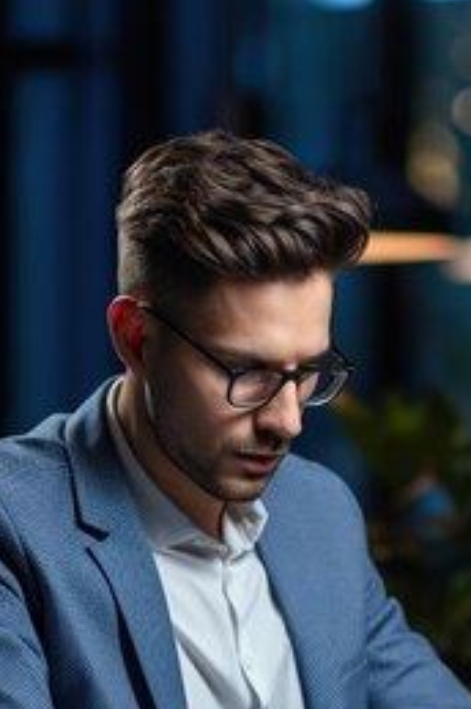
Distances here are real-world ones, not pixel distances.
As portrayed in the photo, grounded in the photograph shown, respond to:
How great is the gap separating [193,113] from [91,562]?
553cm

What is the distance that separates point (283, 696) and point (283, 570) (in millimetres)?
136

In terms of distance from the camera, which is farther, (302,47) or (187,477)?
(302,47)

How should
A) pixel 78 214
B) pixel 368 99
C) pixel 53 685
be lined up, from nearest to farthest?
pixel 53 685 < pixel 368 99 < pixel 78 214

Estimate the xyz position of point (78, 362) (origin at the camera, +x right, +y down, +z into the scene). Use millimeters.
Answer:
(-420, 22, 8152)

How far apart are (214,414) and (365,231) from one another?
25 centimetres

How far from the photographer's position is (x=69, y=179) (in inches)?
325

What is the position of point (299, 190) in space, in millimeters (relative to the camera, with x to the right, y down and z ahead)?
(62, -158, 2939)

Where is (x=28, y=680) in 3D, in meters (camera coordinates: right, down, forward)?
(-0.18, 0.29, 2.66)

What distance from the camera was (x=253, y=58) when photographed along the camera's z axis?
835cm

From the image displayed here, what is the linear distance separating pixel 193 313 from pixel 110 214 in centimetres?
523

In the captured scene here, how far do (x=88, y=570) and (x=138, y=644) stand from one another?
83 mm

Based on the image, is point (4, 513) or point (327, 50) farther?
point (327, 50)

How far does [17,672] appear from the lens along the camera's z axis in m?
2.66

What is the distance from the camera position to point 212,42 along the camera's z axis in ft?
27.2

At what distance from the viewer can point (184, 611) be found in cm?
294

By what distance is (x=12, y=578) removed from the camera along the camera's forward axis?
2755 mm

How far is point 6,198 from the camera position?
8230mm

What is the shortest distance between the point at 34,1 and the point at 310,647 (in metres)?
5.46

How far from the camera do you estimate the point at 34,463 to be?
2.88 meters

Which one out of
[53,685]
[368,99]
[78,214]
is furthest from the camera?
[78,214]

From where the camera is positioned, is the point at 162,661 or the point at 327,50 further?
the point at 327,50

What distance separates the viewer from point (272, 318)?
114 inches
